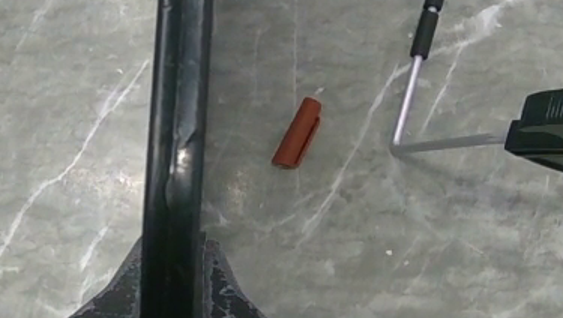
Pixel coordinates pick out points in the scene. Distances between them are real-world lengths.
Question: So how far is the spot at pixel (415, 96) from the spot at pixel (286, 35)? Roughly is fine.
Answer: Approximately 82 mm.

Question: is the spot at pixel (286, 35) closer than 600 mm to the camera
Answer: Yep.

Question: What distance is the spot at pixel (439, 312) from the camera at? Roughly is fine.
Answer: Approximately 365 mm.

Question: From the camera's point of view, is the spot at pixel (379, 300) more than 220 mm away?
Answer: Yep.

